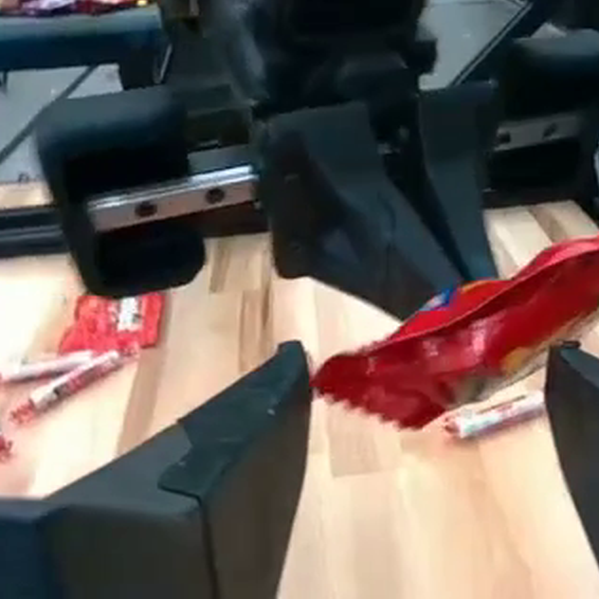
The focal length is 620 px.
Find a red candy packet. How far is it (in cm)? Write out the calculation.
Pixel: (469, 345)
Opposite edges: (490, 281), (535, 371)
Size in the image = sqrt((535 - 490)^2 + (371 - 281)^2) = 101 px
Actual size: about 1.9 cm
Depth = focal length * actual size / size in the image = 620 * 1.9 / 101 = 11.7 cm
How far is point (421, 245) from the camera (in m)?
0.153
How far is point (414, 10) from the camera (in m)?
0.189
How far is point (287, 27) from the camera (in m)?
0.181
